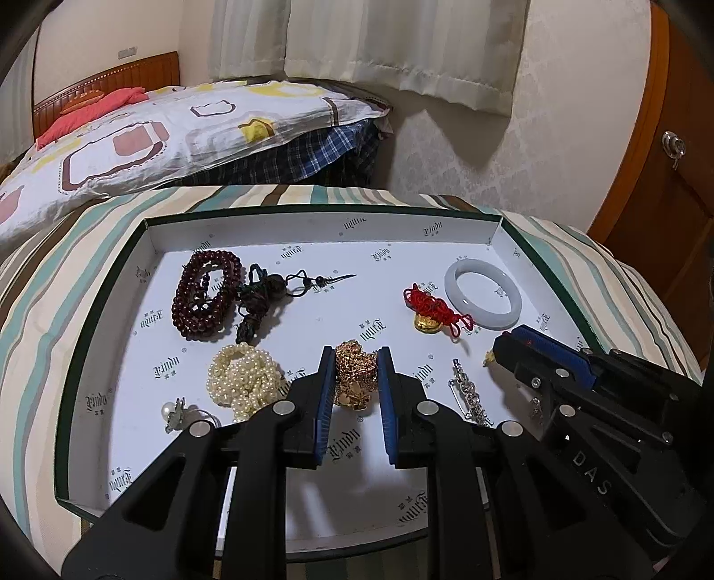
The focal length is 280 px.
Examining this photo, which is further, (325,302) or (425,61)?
(425,61)

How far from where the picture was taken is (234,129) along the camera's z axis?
0.485 metres

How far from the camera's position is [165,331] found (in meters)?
0.142

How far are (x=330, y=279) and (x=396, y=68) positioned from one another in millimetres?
766

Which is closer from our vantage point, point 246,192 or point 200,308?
point 200,308

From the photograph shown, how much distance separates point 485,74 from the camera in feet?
1.495

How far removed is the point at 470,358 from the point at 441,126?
76.9cm

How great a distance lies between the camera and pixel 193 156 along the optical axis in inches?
16.80

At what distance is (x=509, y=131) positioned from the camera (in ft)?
1.889

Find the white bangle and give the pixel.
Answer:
(484, 295)

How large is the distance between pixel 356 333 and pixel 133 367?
144 mm

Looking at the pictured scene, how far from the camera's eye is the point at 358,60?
598 millimetres

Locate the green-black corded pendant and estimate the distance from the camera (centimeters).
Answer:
[257, 304], 15.6 centimeters

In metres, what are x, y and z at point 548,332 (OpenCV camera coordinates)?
(0.159, 0.036, 0.186)

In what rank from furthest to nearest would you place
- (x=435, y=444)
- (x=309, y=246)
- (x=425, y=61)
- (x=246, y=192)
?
(x=425, y=61) → (x=246, y=192) → (x=309, y=246) → (x=435, y=444)

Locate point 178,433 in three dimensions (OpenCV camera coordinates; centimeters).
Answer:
(-9.1, 7.4, 10.3)

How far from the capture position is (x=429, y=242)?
243 mm

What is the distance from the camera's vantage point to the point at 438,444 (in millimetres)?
62

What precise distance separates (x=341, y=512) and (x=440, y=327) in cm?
12.7

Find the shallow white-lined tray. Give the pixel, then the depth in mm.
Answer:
(496, 232), 249 mm
